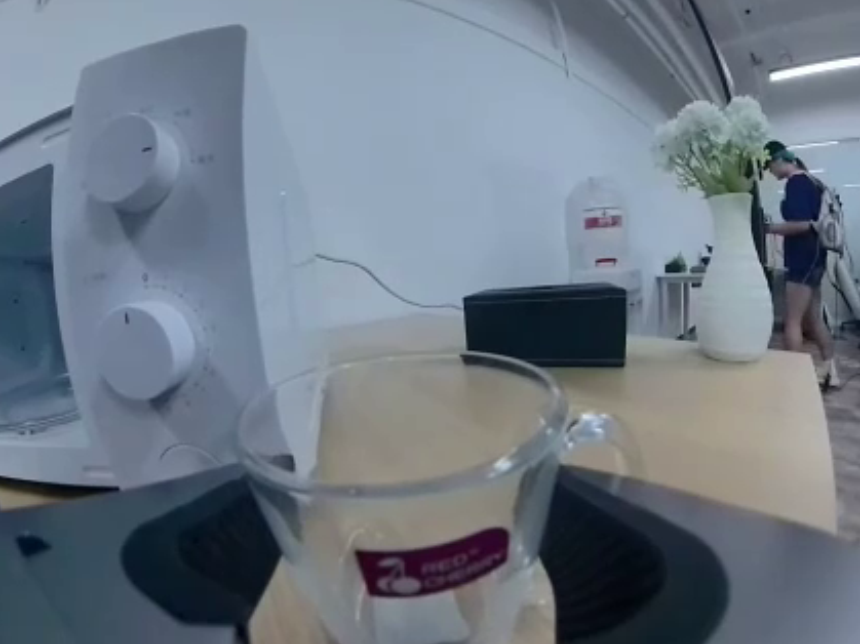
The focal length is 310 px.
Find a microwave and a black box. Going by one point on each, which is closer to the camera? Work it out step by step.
Microwave: pixel (146, 269), depth: about 10.5 cm
Black box: pixel (575, 325), depth: about 34.9 cm
Compare the depths: 10.5 < 34.9
Closer to the camera: microwave
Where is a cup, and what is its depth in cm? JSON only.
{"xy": [393, 499], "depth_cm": 5.0}
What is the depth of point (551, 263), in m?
1.506
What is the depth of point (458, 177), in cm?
120.0
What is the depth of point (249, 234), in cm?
11.6
